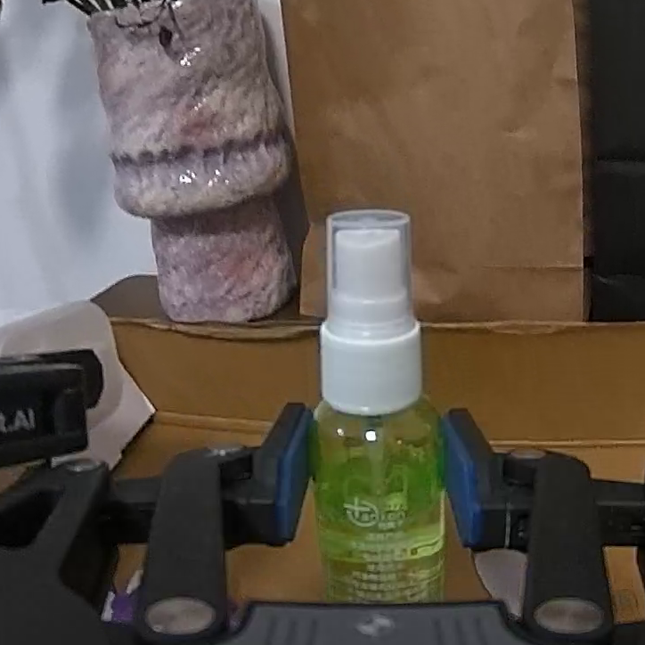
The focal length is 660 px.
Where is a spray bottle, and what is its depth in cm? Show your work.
Position in the image: (376, 425)
Opposite edges: (315, 409), (429, 403)
Size in pixels = √((429 − 315)² + (409 − 403)²) = 114 px
Physical size ≈ 2.3 cm
Depth = focal length × physical size ÷ size in pixels = 660 × 2.3 ÷ 114 = 13.3 cm
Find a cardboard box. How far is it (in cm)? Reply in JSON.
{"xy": [524, 379], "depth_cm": 30.6}
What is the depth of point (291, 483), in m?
0.102
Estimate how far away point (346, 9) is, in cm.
41.4
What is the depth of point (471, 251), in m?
0.413
